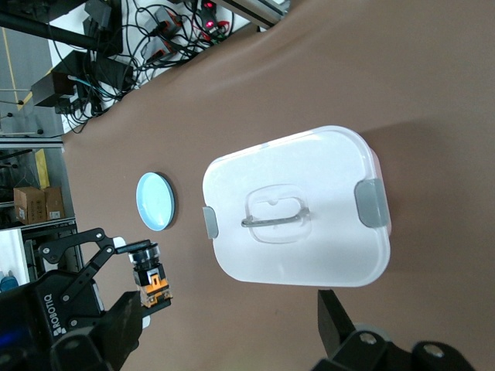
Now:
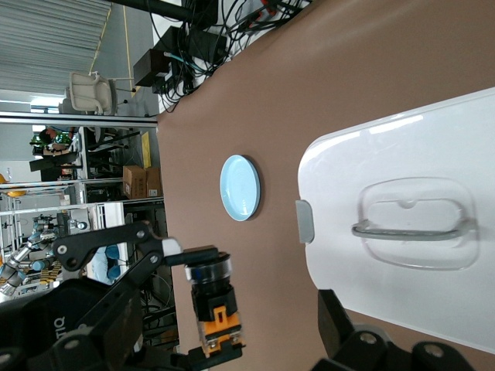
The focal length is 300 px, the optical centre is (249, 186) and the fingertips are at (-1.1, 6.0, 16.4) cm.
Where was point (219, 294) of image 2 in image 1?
[152, 268]
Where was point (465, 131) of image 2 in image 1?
[298, 155]
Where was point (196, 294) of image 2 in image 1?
[137, 270]
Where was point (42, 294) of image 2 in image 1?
[32, 282]
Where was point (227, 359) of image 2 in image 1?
[162, 307]
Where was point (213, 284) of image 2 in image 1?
[148, 261]
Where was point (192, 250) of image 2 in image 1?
[133, 243]
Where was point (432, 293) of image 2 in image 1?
[292, 257]
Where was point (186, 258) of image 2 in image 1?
[129, 248]
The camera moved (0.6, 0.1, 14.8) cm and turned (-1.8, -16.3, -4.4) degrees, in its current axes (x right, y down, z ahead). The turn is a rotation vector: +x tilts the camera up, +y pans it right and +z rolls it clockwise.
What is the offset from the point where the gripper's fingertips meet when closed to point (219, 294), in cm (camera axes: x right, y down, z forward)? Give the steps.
Match in image 1: (152, 268)
Lens distortion: small
Without the rotation = (152, 268) rotated by (1.8, 16.3, 4.4) degrees = (236, 250)
Shift in y = 250 - 294 = -44 px
Pixels from centre = 250 - 186 = 64 px
Depth = (focal length · move down - pixels from centre · move ahead) / shift = (300 · 0.1 - 64 · 14.8) / (-44) = (30 - 947.2) / (-44) = -917.2 / (-44) = 20.8 cm
Right of the camera = (x - centre x) · depth / focal length = (219 - 249) · 20.8 / 300 = -2.1 cm
Down from the camera = (y - centre y) · depth / focal length = (294 - 186) · 20.8 / 300 = 7.5 cm
Offset = (right, down, depth) - fingertips = (-2.1, 7.5, 20.8) - (-1.1, 6.0, 16.4) = (-1.0, 1.5, 4.4) cm
Between the fingers? no
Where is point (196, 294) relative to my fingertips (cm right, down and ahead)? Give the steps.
Match in image 1: (137, 270)
Lens distortion: small
Without the rotation = (137, 270) rotated by (1.8, 16.3, 4.4) degrees = (222, 250)
Shift in y = 250 - 294 = -44 px
Pixels from centre = 250 - 186 = 64 px
Depth = (focal length · move down - pixels from centre · move ahead) / shift = (300 · 0.1 - 64 · 14.8) / (-44) = (30 - 947.2) / (-44) = -917.2 / (-44) = 20.8 cm
Right of the camera = (x - centre x) · depth / focal length = (196 - 249) · 20.8 / 300 = -3.7 cm
Down from the camera = (y - centre y) · depth / focal length = (294 - 186) · 20.8 / 300 = 7.5 cm
Offset = (right, down, depth) - fingertips = (-3.7, 7.5, 20.8) - (-1.1, 6.0, 16.4) = (-2.6, 1.5, 4.4) cm
Between the fingers? no
